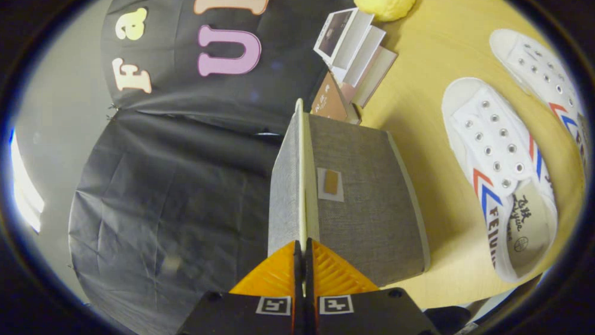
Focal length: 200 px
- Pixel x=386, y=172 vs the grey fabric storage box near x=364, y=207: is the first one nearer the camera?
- No.
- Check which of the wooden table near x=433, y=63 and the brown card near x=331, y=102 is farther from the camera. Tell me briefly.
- the brown card
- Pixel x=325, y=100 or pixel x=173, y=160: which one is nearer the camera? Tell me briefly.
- Looks like pixel x=325, y=100.
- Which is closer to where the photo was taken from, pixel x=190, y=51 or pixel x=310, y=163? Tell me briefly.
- pixel x=310, y=163
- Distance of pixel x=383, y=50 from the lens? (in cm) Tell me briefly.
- Around 31.0 centimetres.
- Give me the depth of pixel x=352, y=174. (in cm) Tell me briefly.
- Estimated at 23.2 centimetres.
